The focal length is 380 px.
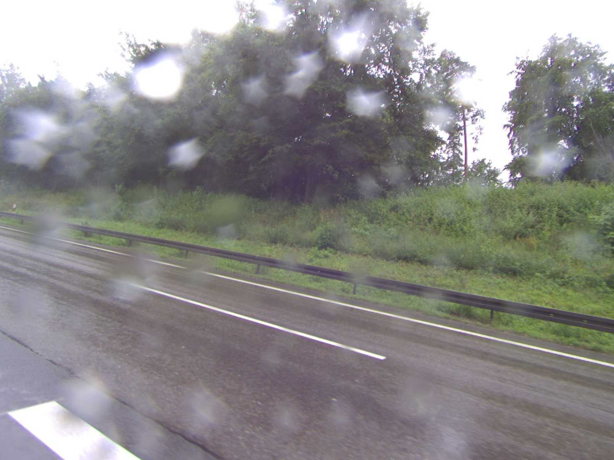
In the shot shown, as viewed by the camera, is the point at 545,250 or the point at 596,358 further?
the point at 545,250

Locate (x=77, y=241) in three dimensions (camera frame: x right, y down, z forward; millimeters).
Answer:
(-11025, 545, 18788)

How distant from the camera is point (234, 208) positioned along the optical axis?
928 inches

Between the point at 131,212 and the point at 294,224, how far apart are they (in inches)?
459

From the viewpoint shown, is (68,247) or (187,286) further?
(68,247)

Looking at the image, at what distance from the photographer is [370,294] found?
1194 centimetres

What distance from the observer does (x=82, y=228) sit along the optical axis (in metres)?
20.9

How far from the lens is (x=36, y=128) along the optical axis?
116ft

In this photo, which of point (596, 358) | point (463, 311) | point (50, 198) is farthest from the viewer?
point (50, 198)

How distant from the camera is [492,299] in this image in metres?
9.44

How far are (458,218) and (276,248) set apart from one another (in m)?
8.02

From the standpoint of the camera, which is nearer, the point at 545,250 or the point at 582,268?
the point at 582,268

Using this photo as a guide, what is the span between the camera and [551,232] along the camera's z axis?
45.3ft

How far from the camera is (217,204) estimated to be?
2486 cm

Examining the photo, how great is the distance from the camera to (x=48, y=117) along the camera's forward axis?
3820cm

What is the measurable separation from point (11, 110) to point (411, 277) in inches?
1803

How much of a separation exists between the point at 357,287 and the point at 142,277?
20.9ft

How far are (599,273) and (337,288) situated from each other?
7.96 meters

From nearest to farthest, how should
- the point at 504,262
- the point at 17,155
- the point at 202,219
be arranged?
the point at 504,262 < the point at 202,219 < the point at 17,155

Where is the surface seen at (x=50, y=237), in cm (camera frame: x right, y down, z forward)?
(-1240, 39, 1900)

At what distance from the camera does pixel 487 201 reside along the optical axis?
55.0ft

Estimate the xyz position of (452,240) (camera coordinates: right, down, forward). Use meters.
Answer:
(5.25, 0.38, 13.42)

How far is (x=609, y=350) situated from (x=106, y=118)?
28510 millimetres
